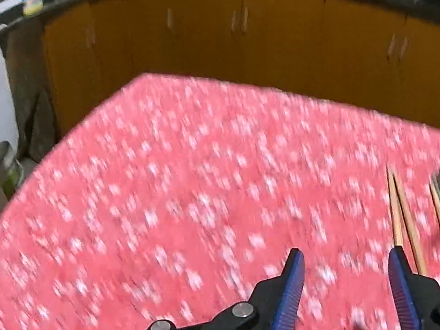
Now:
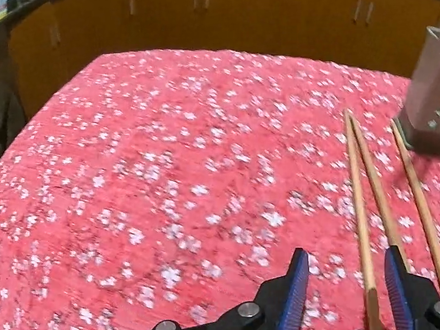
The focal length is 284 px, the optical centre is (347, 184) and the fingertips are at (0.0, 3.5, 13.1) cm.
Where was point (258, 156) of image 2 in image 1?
[311, 210]
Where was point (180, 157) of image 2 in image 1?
[234, 202]
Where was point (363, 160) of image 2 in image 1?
[404, 220]
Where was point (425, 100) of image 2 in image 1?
out of view
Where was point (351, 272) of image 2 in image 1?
[392, 326]
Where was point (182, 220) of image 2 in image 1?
[240, 267]
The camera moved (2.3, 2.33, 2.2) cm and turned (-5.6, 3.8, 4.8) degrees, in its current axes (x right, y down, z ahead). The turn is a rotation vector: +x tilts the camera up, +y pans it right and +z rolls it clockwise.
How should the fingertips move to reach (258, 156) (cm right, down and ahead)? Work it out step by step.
Same point in image 1: (311, 210)
Lens distortion: too large to triangulate
Depth ≈ 20.7 cm
Right of the camera ≈ -6.7 cm
Down from the camera ≈ -2.1 cm
From the fingertips = (right, down, depth) - fingertips = (-6.7, -2.1, 20.7) - (0.0, 3.5, 13.1) = (-6.7, -5.6, 7.6) cm
If I closed now, would that point be between the fingertips? no
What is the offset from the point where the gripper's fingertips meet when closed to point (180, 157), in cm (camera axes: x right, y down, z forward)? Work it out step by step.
Same point in image 1: (234, 202)
Lens distortion: too large to triangulate
Depth ≈ 18.8 cm
Right of the camera ≈ -12.6 cm
Down from the camera ≈ -2.0 cm
From the fingertips = (right, down, depth) - fingertips = (-12.6, -2.0, 18.8) - (0.0, 3.5, 13.1) = (-12.6, -5.5, 5.7) cm
If I closed now, would that point be between the fingertips? no
